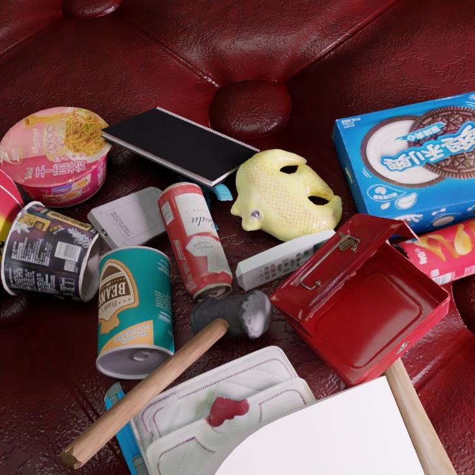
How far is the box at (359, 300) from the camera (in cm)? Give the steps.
Edge pixels: (304, 341), (416, 235)
Real size parallel to the image plane: about 17.8 cm
Size in pixels = sqrt((416 - 304)^2 + (341 - 235)^2) = 154 px
Focal length: about 610 px
Distance = focal length * real size / size in pixels = 610 * 17.8 / 154 = 70.5 cm
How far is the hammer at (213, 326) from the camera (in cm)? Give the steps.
Edge pixels: (62, 452), (270, 299)
Real size parallel to the image plane: about 28.6 cm
Size in pixels = sqrt((270 - 62)^2 + (452 - 299)^2) = 258 px
Distance = focal length * real size / size in pixels = 610 * 28.6 / 258 = 67.6 cm
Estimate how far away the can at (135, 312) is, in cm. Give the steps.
Edge pixels: (139, 246), (134, 380)
Real size parallel to the image plane: about 17.5 cm
Size in pixels = sqrt((139 - 134)^2 + (380 - 246)^2) = 134 px
Distance = focal length * real size / size in pixels = 610 * 17.5 / 134 = 79.7 cm
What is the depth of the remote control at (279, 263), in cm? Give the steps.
Edge pixels: (235, 275), (335, 233)
Real size parallel to the image plane: about 14.8 cm
Size in pixels = sqrt((335 - 235)^2 + (275 - 233)^2) = 108 px
Distance = focal length * real size / size in pixels = 610 * 14.8 / 108 = 83.6 cm
